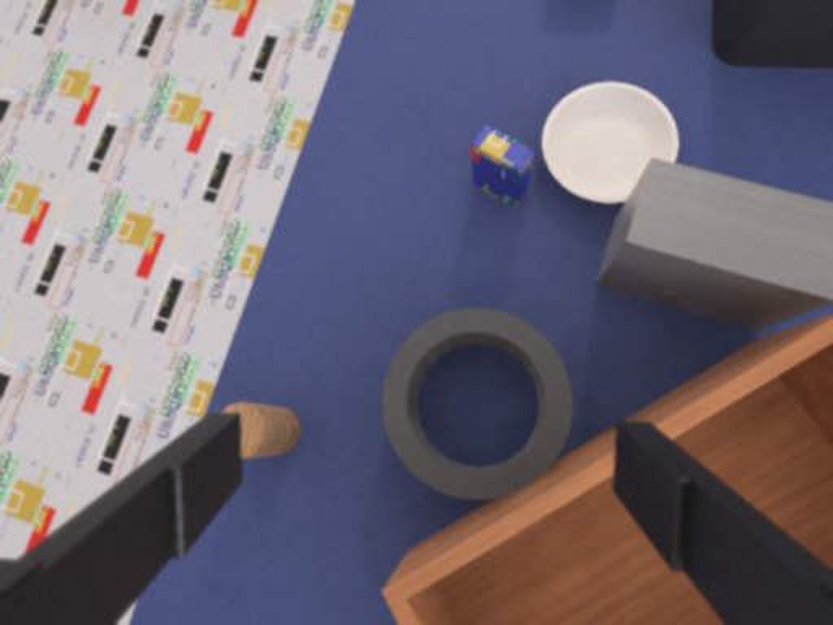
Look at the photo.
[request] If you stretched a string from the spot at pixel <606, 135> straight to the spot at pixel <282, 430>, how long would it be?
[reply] 281 millimeters.
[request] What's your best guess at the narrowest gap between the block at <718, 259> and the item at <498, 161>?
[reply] 60 millimeters.
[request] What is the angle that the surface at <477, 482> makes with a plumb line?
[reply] 90 degrees.
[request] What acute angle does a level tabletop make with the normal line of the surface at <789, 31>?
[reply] 0 degrees.
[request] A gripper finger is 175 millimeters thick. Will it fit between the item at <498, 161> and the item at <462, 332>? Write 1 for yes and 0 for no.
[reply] 0
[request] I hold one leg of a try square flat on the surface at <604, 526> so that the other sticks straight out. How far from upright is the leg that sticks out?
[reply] 0 degrees.
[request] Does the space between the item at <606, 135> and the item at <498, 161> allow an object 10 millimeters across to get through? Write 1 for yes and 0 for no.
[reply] 1
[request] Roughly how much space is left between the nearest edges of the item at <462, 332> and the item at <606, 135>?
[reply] 95 millimeters.
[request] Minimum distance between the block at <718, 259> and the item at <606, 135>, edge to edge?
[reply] 4 millimeters.
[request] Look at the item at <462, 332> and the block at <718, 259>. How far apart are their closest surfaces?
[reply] 56 millimeters.
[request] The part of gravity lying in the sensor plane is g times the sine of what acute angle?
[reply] 14 degrees.
